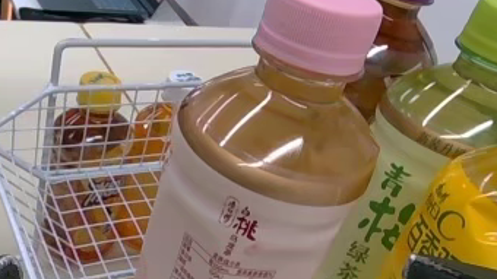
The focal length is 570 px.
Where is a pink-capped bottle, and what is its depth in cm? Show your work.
Position in the image: (274, 152)
Edges: (170, 153), (333, 236)
Span in the image = √((333 − 170)² + (236 − 153)²) = 183 px
Actual span ≈ 5.6 cm
Depth = focal length × actual span ÷ span in the image = 570 × 5.6 ÷ 183 = 17.4 cm
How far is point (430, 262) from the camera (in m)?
0.100
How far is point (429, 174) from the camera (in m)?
0.207
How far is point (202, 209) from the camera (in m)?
0.172
